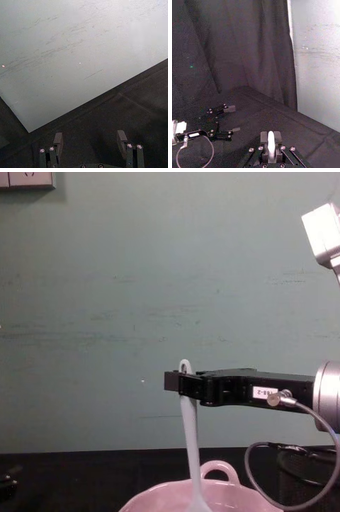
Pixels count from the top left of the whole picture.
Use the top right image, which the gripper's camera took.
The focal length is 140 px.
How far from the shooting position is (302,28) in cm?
73.5

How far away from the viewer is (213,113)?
1.257ft

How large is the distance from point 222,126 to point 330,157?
1.221 feet

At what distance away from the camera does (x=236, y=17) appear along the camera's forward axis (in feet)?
2.407

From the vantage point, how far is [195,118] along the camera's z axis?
1.209 ft

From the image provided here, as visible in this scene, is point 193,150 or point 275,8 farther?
point 275,8

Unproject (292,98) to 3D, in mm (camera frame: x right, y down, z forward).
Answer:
(249, 98, 921)

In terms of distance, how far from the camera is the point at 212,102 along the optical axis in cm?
73.3

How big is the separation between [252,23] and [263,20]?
63 millimetres

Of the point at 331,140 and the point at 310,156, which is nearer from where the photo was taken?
the point at 310,156

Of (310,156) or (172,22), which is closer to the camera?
(310,156)

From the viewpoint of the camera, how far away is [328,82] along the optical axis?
0.708 meters

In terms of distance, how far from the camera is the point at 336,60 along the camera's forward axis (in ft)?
2.089

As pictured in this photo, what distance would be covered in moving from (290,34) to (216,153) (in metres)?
0.700

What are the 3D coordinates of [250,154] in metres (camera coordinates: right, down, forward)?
(-0.005, 0.062, 0.121)

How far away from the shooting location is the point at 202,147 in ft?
1.461

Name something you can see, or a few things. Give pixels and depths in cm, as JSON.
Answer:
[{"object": "spoon handle", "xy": [270, 144], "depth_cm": 13.8}]

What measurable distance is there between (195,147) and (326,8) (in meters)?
0.757
